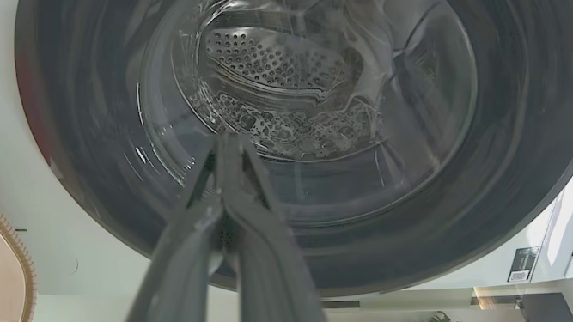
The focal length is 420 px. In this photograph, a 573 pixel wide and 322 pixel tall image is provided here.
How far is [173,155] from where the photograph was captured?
1.409 feet

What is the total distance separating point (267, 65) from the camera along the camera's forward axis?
0.405 m

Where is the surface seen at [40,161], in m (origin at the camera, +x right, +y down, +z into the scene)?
(-0.269, 0.002, 0.427)

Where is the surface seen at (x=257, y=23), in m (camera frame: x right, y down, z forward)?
(-0.026, -0.124, 0.371)

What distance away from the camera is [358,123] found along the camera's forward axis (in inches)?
17.06

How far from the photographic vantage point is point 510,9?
307mm

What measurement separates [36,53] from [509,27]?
36.3 cm

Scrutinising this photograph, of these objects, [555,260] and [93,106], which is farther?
[555,260]

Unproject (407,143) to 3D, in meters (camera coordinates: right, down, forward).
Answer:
(0.116, -0.018, 0.427)

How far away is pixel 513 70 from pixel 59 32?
35.3 centimetres

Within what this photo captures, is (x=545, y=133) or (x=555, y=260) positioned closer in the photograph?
(x=545, y=133)

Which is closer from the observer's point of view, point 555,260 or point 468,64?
point 468,64

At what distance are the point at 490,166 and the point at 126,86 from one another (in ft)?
1.089

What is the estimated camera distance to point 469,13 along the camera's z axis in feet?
1.041

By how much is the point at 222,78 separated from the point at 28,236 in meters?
0.348

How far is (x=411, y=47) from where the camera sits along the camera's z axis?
14.31 inches

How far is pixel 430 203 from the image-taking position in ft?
1.455

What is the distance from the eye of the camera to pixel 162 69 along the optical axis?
37.5 cm

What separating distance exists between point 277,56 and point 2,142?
308 millimetres

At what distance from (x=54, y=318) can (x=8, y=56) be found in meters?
0.608

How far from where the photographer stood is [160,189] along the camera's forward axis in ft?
1.424
